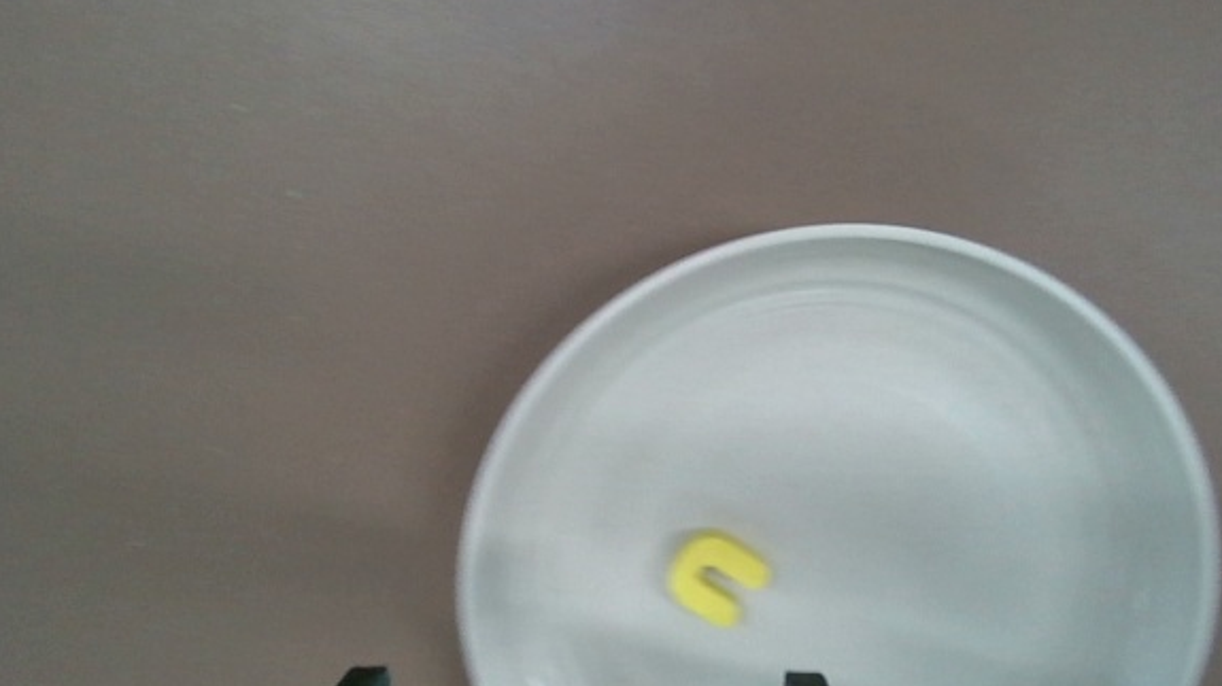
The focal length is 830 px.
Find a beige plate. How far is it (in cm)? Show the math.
Location: (1023, 425)
Edges: (463, 648), (1201, 454)
Span in pixels = sqrt((1201 - 463)**2 + (648 - 454)**2) = 763 px
Actual span ~ 19.8 cm
Depth = focal length * actual span / span in pixels = 830 * 19.8 / 763 = 21.5 cm
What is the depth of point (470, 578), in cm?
21.9
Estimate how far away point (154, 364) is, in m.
0.234
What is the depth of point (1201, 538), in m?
0.211
